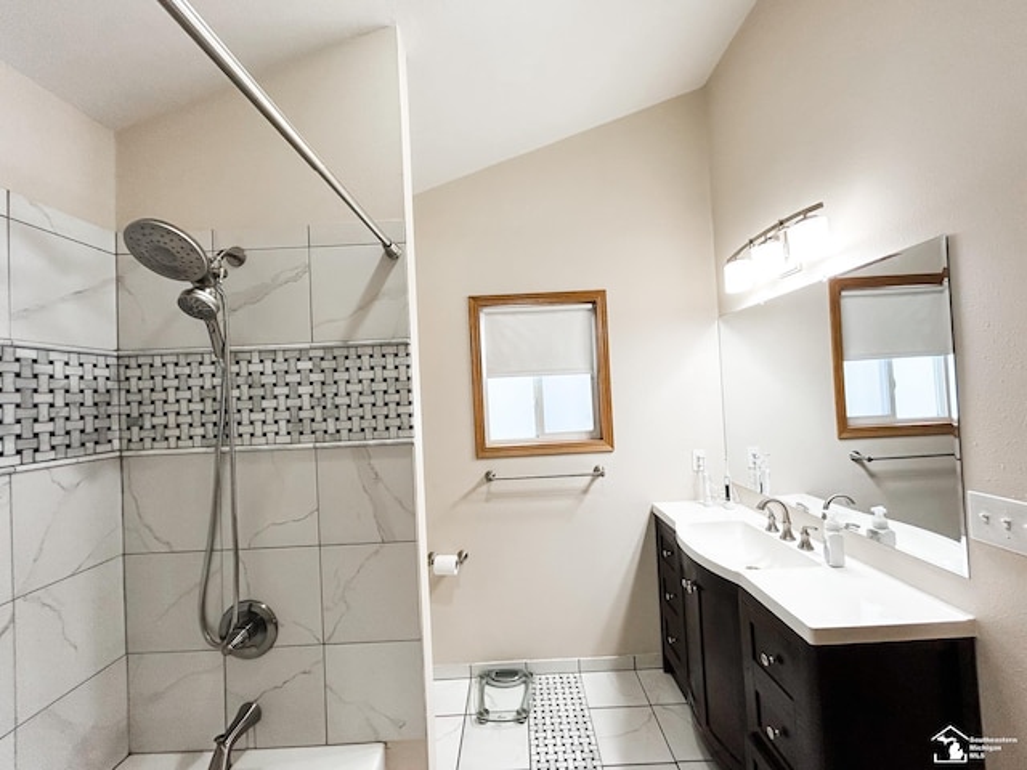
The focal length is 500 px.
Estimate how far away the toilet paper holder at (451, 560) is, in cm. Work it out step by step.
Endpoints: (427, 560), (469, 558)
True size ≈ 22.5 cm
Size in pixels = √((469 - 427)² + (560 - 558)²) = 42 px
Depth = focal length · true size / size in pixels = 500 · 22.5 / 42 = 267.9 cm
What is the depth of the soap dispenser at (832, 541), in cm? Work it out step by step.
Endpoints: (831, 515), (834, 568)
True size ≈ 17.9 cm
Size in pixels = √((834 - 831)² + (568 - 515)²) = 53 px
Depth = focal length · true size / size in pixels = 500 · 17.9 / 53 = 168.9 cm
